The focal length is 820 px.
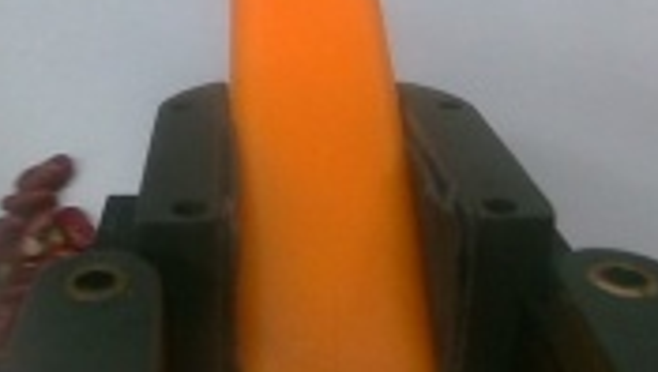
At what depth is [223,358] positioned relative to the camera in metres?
0.08

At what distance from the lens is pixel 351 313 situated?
3.30 inches

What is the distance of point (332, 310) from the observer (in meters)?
0.08

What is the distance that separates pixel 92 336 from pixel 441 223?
0.04m

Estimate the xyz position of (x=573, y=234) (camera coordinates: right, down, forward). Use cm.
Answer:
(5.4, 1.0, 19.3)

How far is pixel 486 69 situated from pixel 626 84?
34mm

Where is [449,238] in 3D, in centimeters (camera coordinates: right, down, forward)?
(1.1, 0.5, 8.2)

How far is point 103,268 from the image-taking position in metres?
0.07

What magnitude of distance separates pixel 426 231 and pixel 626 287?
0.068 ft

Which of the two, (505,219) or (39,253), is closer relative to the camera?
(505,219)

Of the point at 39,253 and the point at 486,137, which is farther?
the point at 39,253

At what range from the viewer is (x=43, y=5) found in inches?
10.62

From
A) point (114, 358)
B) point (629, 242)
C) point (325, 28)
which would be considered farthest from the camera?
point (629, 242)

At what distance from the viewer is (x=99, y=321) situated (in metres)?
0.07

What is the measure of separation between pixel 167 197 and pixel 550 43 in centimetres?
17.1

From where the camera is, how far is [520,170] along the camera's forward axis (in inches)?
3.39

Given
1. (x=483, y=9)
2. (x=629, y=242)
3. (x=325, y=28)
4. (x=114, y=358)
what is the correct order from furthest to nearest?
1. (x=483, y=9)
2. (x=629, y=242)
3. (x=325, y=28)
4. (x=114, y=358)

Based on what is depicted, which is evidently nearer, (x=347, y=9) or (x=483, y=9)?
(x=347, y=9)

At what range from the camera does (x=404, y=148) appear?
3.77 inches

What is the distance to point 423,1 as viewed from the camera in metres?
0.24

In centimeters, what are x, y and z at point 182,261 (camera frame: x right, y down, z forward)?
(-1.4, 0.7, 7.6)

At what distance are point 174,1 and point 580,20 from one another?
0.12m
